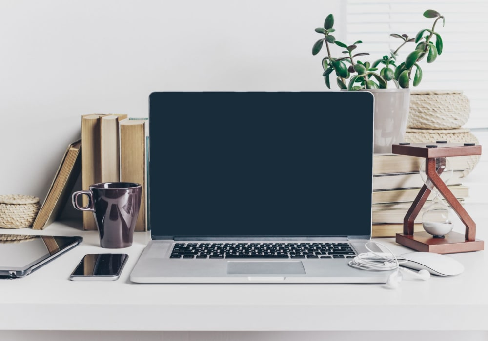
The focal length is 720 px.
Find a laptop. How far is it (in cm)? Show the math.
Position in the image: (258, 188)
Opposite edges: (149, 202), (372, 173)
Span in the image = √((372 - 149)² + (202 - 173)²) = 225 px
Real span ≈ 35.6 cm
Depth = focal length × real span / span in the image = 720 × 35.6 / 225 = 113.9 cm
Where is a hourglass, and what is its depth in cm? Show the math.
Position in the image: (440, 210)
Opposite edges: (433, 143), (442, 253)
Span in the image = √((442 - 433)² + (253 - 143)²) = 110 px
Real span ≈ 17.3 cm
Depth = focal length × real span / span in the image = 720 × 17.3 / 110 = 113.2 cm
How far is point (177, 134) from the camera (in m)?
1.14
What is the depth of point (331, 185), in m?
1.15
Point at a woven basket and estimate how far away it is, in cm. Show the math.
Position in the image: (445, 137)
Opposite edges: (407, 128), (479, 155)
Span in the image = √((479 - 407)² + (155 - 128)²) = 77 px
Real span ≈ 14.9 cm
Depth = focal length × real span / span in the image = 720 × 14.9 / 77 = 139.3 cm
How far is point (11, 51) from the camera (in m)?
1.36
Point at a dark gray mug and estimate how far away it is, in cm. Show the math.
Position in the image: (112, 211)
Opposite edges: (103, 182), (125, 247)
Span in the image = √((125 - 103)² + (247 - 182)²) = 69 px
Real span ≈ 10.7 cm
Depth = focal length × real span / span in the image = 720 × 10.7 / 69 = 111.7 cm
